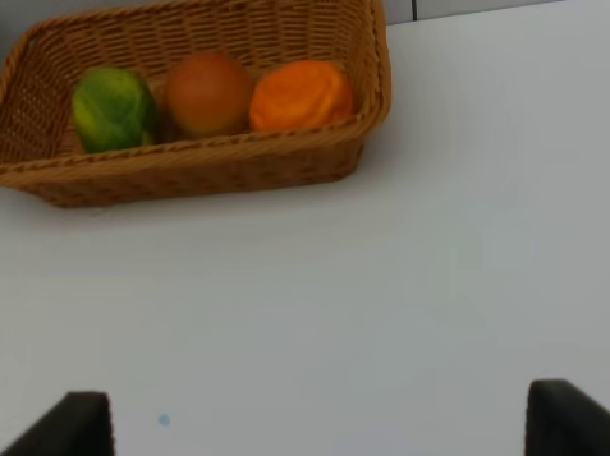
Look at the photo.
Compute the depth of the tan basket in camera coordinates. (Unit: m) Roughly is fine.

0.62 m

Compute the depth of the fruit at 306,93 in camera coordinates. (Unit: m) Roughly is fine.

0.52 m

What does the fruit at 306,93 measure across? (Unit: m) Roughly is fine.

0.07 m

